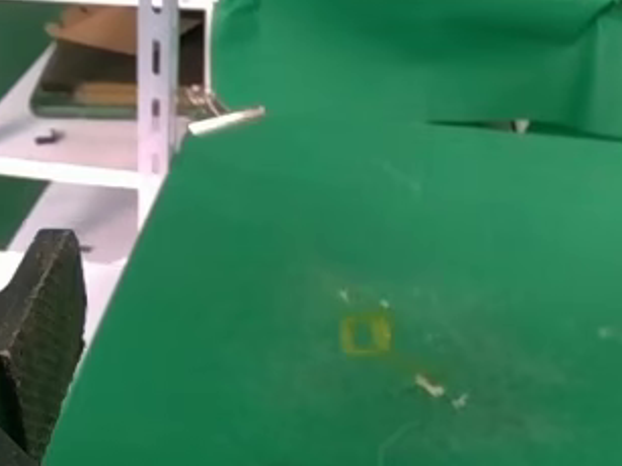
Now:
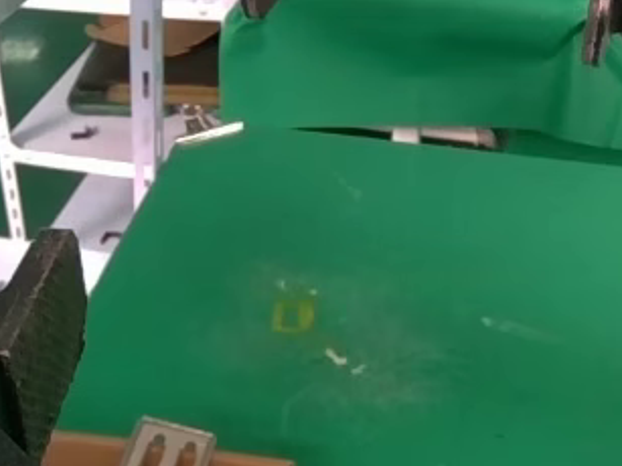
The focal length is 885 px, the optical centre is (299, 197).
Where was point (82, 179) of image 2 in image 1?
[44, 189]
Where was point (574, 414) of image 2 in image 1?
out of view
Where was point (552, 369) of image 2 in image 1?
out of view
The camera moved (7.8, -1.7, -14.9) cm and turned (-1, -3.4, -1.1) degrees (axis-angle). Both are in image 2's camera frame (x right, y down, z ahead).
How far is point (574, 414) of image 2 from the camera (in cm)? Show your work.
In image 1: out of view, so can't triangulate
Estimated depth ≈ 62.8 cm
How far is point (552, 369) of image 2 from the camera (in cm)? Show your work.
In image 1: out of view, so can't triangulate
Estimated depth ≈ 66.6 cm
